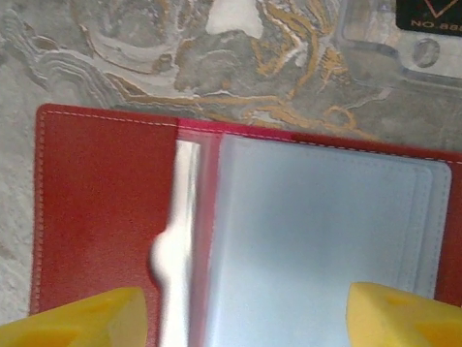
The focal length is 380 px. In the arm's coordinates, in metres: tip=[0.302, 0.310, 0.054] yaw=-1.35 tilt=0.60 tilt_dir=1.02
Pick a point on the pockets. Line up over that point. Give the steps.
Pockets: at (246, 333)
Where the gripper would land: (293, 261)
Error right in the image ~ -0.018 m
Error up in the image ~ -0.028 m
Image right, in the arm's axes = (cos(yaw), sin(yaw)) = (cos(-1.35), sin(-1.35)) = (0.219, -0.976)
Image up, in the arm's axes = (-sin(yaw), cos(yaw)) = (0.976, 0.219)
Move = error right * image right + error up * image up = -0.018 * (0.219, -0.976) + (-0.028) * (0.976, 0.219) = (-0.031, 0.011) m
Target = tip + move = (0.302, 0.310) + (-0.031, 0.011) = (0.271, 0.321) m
Distance to move = sqrt((-0.031)**2 + 0.011**2) = 0.033 m
Lined up before the move (within 0.02 m)? 0.033 >= 0.02, so no
